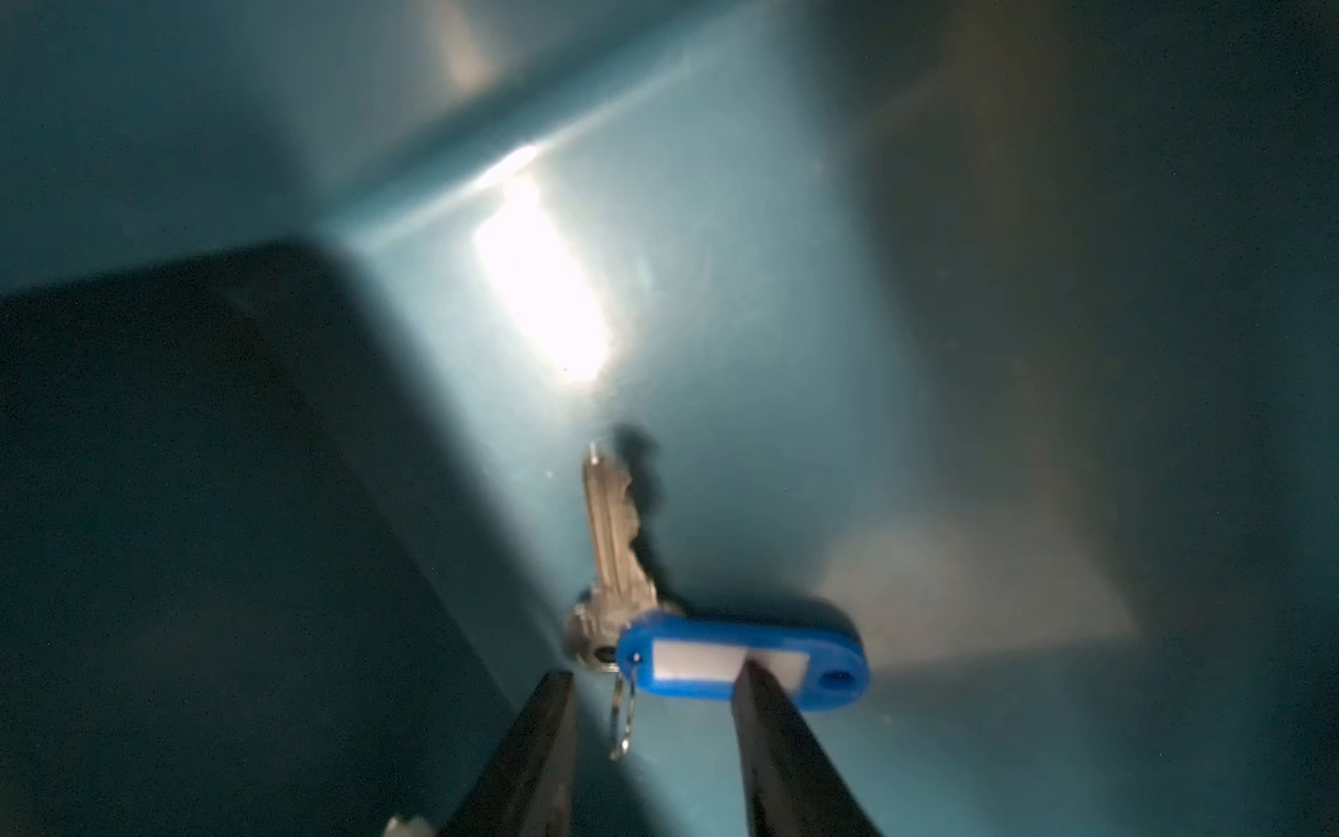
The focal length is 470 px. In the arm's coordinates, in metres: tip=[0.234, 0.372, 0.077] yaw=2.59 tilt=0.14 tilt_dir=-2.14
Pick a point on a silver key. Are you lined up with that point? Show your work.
Silver key: pixel (621, 600)
Where the gripper would land: (658, 681)
Error right in the image ≈ -0.008 m
Error up in the image ≈ 0.016 m
Image right, in the arm's axes = (cos(yaw), sin(yaw)) = (cos(2.59), sin(2.59)) = (-0.852, 0.524)
Image up, in the arm's axes = (-sin(yaw), cos(yaw)) = (-0.524, -0.852)
Move = error right * image right + error up * image up = -0.008 * (-0.852, 0.524) + 0.016 * (-0.524, -0.852) = (-0.002, -0.018) m
Goal = tip + move = (0.234, 0.372) + (-0.002, -0.018) = (0.232, 0.354) m
Distance to move = sqrt((-0.002)^2 + (-0.018)^2) = 0.018 m
Lined up (within 0.02 m)? 0.018 < 0.02, so yes
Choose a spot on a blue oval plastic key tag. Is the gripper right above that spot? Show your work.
Blue oval plastic key tag: pixel (681, 658)
Where the gripper would land: (658, 681)
Error right in the image ≈ 0.005 m
Error up in the image ≈ 0.005 m
Image right, in the arm's axes = (cos(yaw), sin(yaw)) = (cos(2.59), sin(2.59)) = (-0.852, 0.524)
Image up, in the arm's axes = (-sin(yaw), cos(yaw)) = (-0.524, -0.852)
Move = error right * image right + error up * image up = 0.005 * (-0.852, 0.524) + 0.005 * (-0.524, -0.852) = (-0.007, -0.002) m
Goal = tip + move = (0.234, 0.372) + (-0.007, -0.002) = (0.227, 0.370) m
Distance to move = sqrt((-0.007)^2 + (-0.002)^2) = 0.007 m
Lined up (within 0.02 m)? 0.007 < 0.02, so yes
